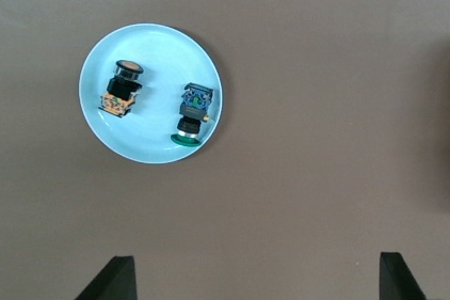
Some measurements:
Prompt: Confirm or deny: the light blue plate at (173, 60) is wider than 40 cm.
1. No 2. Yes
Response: 1.

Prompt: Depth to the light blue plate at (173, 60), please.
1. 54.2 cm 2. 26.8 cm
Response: 1.

